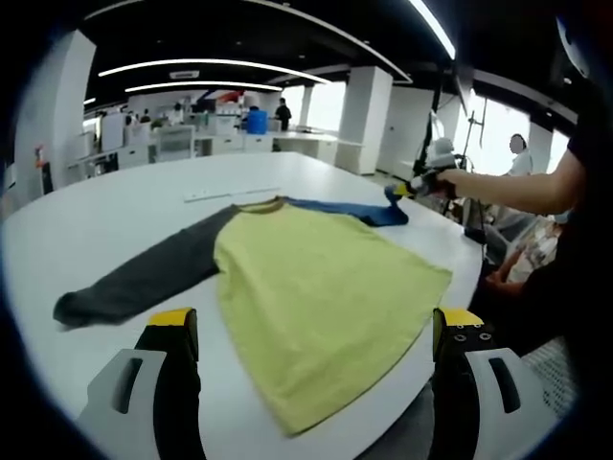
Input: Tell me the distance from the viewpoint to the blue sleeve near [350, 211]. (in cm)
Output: 49.4 cm
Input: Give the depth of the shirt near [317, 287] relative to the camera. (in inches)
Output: 10.4 in
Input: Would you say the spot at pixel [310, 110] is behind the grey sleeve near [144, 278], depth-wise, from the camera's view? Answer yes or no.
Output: yes
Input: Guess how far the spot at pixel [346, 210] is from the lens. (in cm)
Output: 49.6 cm
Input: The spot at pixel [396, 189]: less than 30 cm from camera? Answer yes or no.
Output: no
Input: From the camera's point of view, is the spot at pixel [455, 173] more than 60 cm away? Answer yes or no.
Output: no
